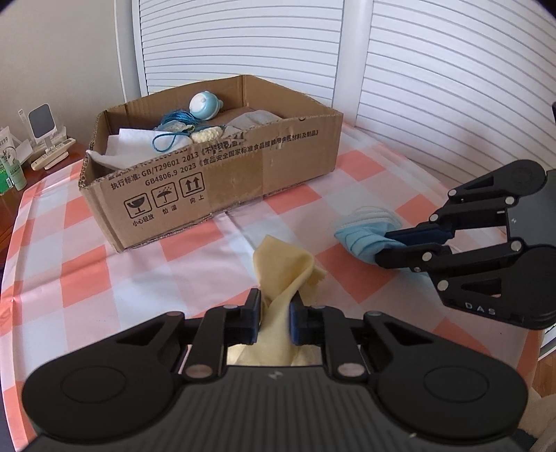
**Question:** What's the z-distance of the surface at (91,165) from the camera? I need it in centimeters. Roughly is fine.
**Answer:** 19 cm

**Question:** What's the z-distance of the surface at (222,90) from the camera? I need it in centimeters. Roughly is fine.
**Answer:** 39 cm

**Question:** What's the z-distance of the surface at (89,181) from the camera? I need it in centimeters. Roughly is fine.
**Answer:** 17 cm

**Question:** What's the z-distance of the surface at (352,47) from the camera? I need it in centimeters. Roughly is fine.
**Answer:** 35 cm

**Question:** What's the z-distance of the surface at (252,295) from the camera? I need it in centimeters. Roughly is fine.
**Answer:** 13 cm

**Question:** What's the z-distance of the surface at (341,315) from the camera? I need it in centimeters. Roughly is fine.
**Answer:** 10 cm

